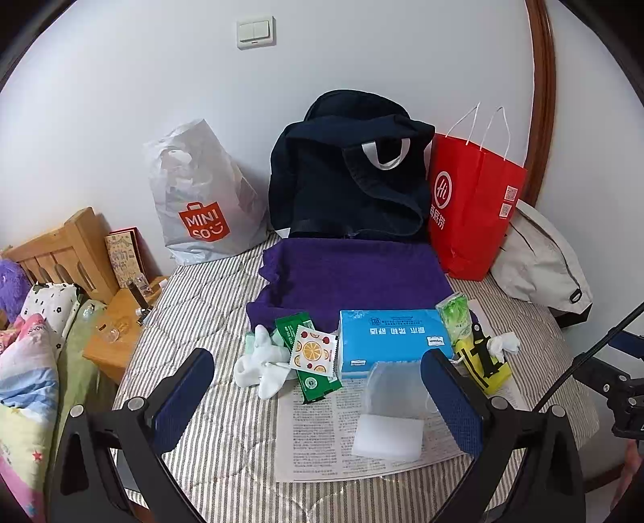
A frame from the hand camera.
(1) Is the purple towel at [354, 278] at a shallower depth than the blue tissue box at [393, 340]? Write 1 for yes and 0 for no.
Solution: 0
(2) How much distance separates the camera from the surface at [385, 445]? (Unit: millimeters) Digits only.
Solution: 248
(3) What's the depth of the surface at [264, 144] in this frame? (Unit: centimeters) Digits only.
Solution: 53.3
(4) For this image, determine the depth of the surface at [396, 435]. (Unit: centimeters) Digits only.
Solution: 25.8
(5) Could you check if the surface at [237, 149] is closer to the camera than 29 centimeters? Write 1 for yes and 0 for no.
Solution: 0
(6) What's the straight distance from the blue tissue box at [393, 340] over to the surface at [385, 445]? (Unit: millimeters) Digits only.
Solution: 141
